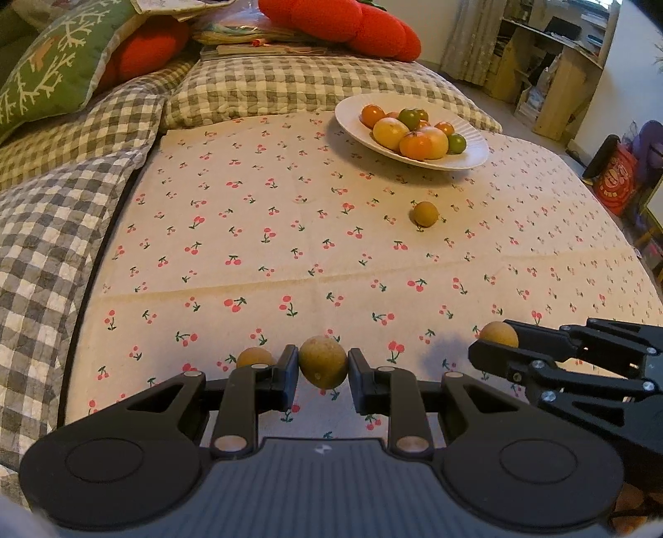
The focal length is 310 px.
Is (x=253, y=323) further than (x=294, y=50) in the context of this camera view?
No

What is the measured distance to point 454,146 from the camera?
0.348m

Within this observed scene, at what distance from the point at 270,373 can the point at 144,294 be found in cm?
18.4

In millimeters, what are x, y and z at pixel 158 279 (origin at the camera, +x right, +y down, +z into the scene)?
(-142, -4, 242)

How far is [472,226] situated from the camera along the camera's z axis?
30.5 cm

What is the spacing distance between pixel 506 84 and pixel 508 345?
2574mm

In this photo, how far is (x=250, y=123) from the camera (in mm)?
399

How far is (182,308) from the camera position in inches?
8.98

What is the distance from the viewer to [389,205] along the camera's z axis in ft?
1.037

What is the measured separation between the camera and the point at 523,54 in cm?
146.7

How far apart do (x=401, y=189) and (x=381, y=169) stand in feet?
0.139

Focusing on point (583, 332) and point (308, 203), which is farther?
point (308, 203)

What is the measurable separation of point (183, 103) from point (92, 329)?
1.120 ft

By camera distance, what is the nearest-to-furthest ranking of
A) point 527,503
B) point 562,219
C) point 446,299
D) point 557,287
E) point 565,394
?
point 527,503 < point 565,394 < point 446,299 < point 557,287 < point 562,219

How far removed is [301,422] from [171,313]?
0.132m

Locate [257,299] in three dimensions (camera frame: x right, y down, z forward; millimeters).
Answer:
(-51, 12, 239)

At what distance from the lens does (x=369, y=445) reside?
2.40 inches

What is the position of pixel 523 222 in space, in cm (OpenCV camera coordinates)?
(25.9, -7.8, 33.2)

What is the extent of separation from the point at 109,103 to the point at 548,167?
2.501 feet

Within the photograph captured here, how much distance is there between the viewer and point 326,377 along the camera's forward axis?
0.451 ft

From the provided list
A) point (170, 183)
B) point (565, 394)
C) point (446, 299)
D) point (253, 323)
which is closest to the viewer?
point (565, 394)

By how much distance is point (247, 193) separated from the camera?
31.2cm

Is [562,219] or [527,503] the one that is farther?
[562,219]
